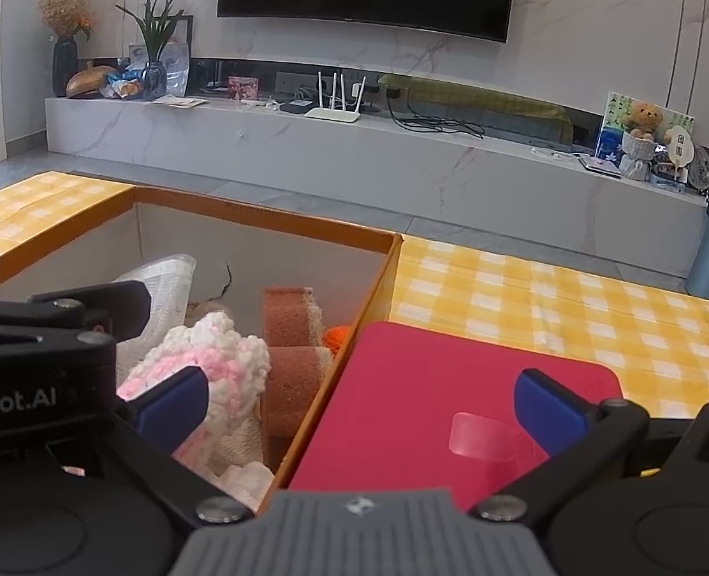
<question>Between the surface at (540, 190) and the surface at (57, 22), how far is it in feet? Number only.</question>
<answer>7.7</answer>
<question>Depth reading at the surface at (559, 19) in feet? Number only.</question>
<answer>4.7</answer>
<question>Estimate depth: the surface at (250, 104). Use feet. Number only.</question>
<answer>6.0</answer>
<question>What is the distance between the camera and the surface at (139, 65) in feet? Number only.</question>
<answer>6.4</answer>
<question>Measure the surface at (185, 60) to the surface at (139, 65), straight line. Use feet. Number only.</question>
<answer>0.9</answer>
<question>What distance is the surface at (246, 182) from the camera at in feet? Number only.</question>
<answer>6.1</answer>
